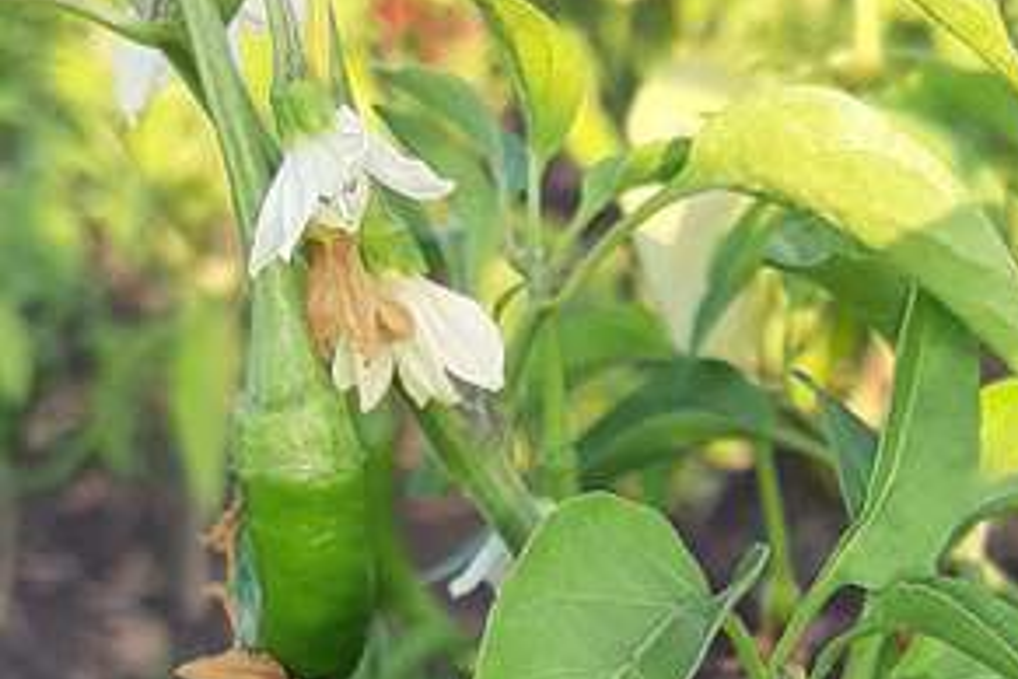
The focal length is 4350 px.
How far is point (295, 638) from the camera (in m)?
0.431
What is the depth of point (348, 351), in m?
0.426
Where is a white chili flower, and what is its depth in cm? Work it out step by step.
Location: (334, 183)
Endpoints: (253, 232), (418, 155)
Apparent size = √((418 − 253)² + (232 − 155)²) = 182 px
Real size ≈ 1.7 cm
Distance = focal length × real size / apparent size = 4350 × 1.7 / 182 = 40.6 cm
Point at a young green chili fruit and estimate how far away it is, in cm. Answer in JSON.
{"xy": [292, 523], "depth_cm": 42.4}
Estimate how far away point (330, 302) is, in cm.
42.4
